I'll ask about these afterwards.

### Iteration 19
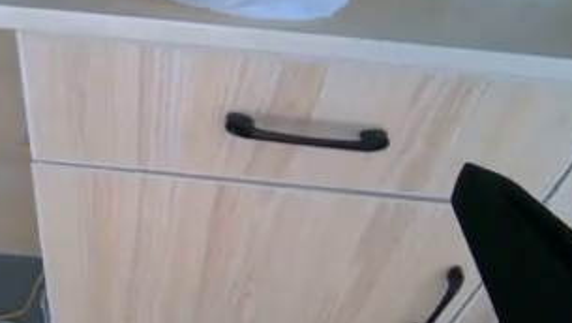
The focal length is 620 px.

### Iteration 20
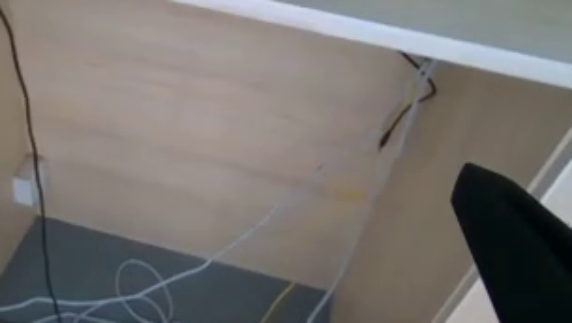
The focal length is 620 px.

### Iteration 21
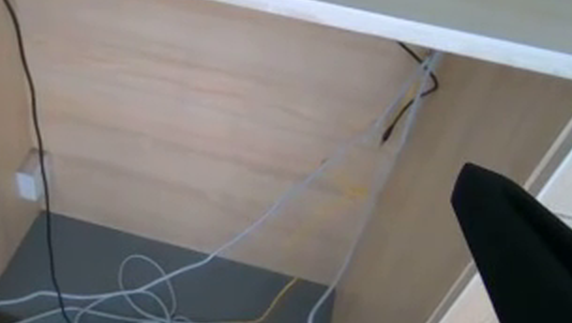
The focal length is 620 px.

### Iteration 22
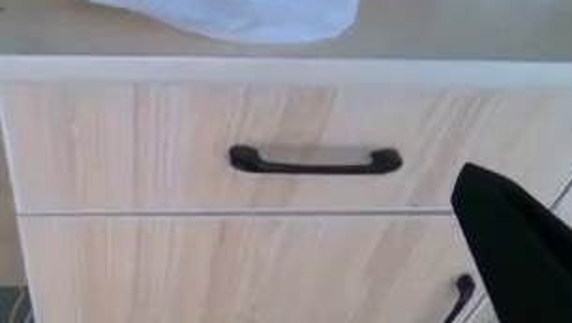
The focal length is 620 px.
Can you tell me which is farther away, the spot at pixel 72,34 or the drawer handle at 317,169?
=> the drawer handle at 317,169
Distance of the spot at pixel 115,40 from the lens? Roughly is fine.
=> 392 mm
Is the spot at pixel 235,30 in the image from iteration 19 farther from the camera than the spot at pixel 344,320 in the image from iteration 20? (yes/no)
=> no
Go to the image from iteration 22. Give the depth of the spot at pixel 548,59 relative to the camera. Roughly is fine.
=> 464 mm
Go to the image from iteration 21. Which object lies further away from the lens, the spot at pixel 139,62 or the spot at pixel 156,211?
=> the spot at pixel 156,211
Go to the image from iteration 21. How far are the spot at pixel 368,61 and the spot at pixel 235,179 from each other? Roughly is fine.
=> 368 mm
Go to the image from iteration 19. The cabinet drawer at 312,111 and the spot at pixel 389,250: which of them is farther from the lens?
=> the spot at pixel 389,250
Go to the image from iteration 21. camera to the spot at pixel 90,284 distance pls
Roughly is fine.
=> 1323 mm
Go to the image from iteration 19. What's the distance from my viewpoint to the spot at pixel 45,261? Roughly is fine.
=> 605 mm
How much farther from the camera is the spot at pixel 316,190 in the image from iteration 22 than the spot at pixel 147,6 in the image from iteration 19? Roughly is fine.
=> 68 mm
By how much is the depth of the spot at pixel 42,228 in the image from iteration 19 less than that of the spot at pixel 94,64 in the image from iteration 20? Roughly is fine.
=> 509 mm
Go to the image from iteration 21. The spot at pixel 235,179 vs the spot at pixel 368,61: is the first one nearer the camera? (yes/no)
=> no
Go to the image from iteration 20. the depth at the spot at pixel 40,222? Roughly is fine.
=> 1403 mm
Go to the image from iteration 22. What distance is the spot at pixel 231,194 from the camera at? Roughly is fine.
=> 489 mm
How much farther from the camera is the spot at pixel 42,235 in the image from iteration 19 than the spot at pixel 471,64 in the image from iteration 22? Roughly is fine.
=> 130 mm
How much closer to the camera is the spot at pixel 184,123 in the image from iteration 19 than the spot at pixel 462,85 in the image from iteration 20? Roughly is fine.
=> 359 mm
